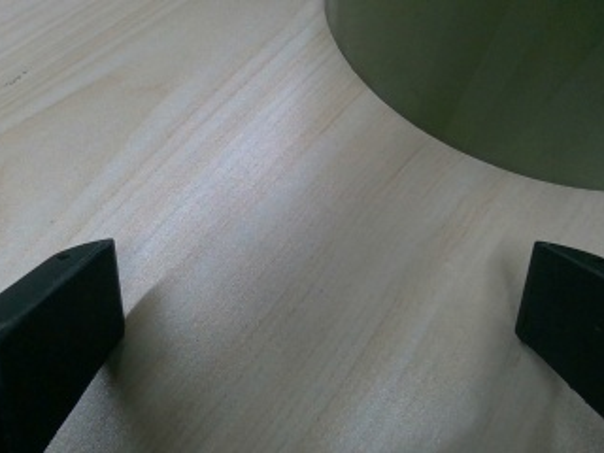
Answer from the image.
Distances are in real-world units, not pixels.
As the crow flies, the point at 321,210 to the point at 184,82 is 64 millimetres.
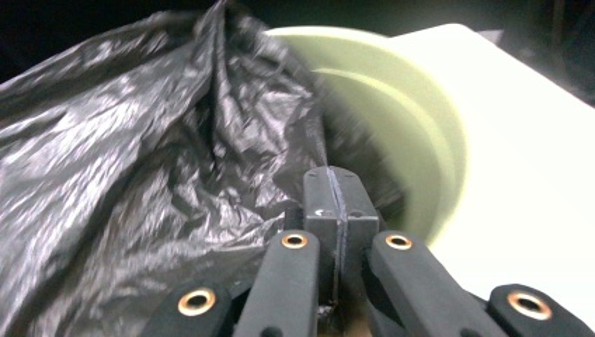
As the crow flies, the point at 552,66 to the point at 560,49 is 79 millimetres.
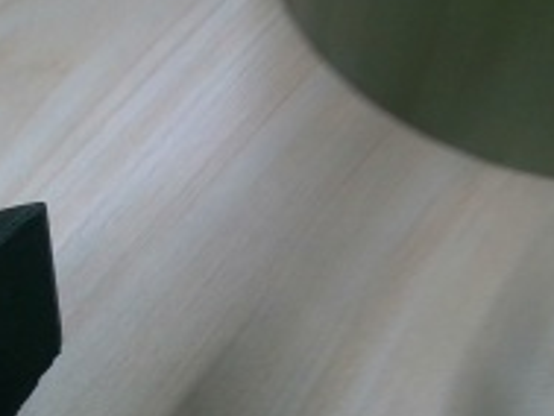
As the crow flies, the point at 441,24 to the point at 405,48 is 13 millimetres.
